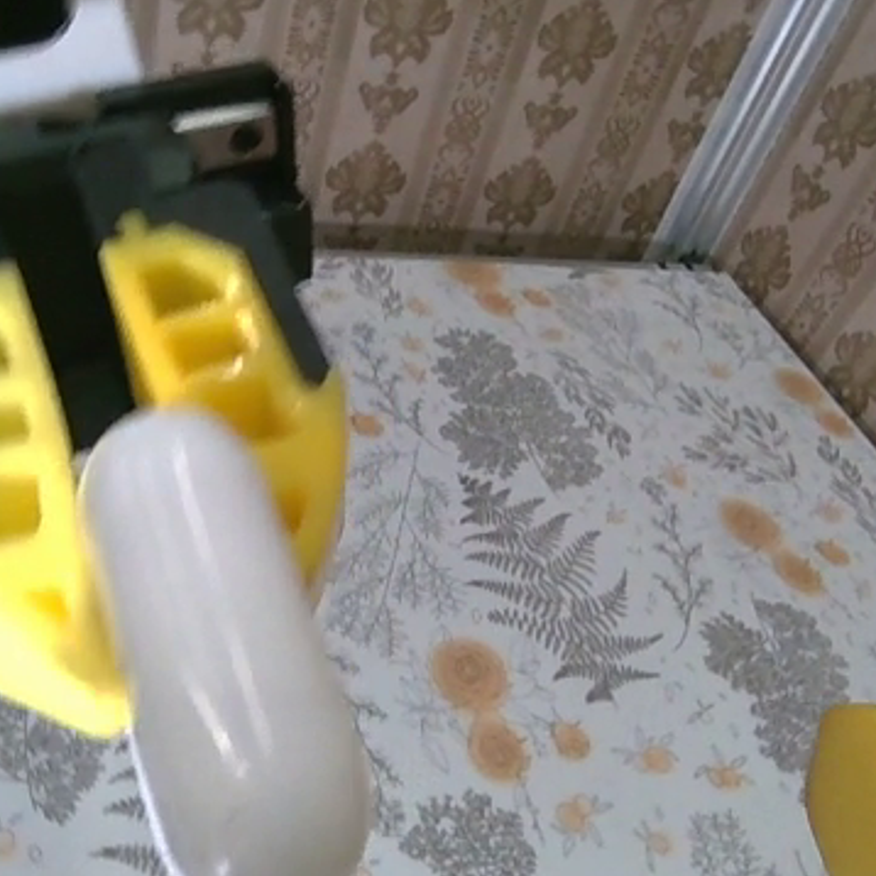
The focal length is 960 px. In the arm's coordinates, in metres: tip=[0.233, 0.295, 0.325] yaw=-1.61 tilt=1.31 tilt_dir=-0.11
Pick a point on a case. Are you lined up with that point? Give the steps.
Case: at (226, 664)
Where the gripper would land if lowered vertically: (339, 821)
Gap right in the picture ≈ -0.014 m
Gap up in the picture ≈ 0.012 m
Picture right, in the arm's axes = (cos(yaw), sin(yaw)) = (cos(-1.61), sin(-1.61)) = (-0.039, -0.999)
Picture up, in the arm's axes = (-sin(yaw), cos(yaw)) = (0.999, -0.039)
Move = gap right × picture right + gap up × picture up = -0.014 × (-0.039, -0.999) + 0.012 × (0.999, -0.039) = (0.013, 0.014) m
New position = tip + move = (0.233, 0.295) + (0.013, 0.014) = (0.246, 0.309) m
Distance to move = √(0.013² + 0.014²) = 0.019 m
Lined up (within 0.02 m)? 0.019 < 0.02, so yes
